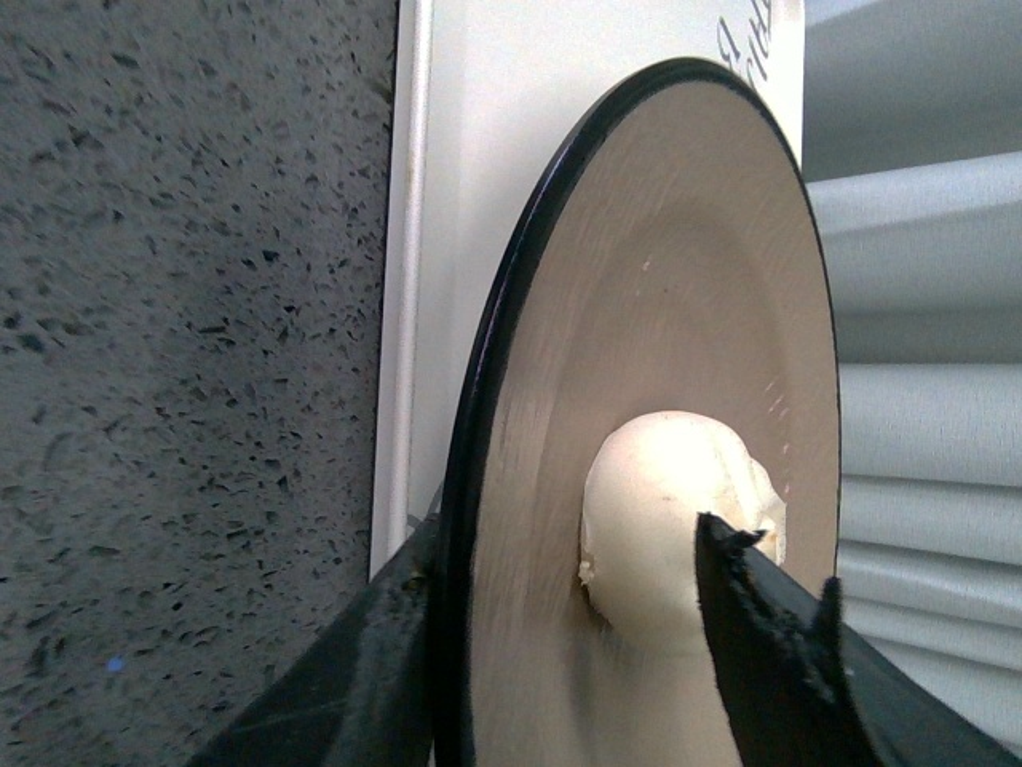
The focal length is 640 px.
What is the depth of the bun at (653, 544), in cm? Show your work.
Real span ≈ 4.9 cm
Opposite edges: (596, 609), (743, 444)
Span in pixels = √((743 - 596)² + (609 - 444)²) = 221 px
Distance from the camera = focal length × real span / span in pixels = 640 × 4.9 / 221 = 14.2 cm
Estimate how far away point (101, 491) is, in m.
0.093
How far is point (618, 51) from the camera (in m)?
0.208
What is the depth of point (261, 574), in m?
0.113
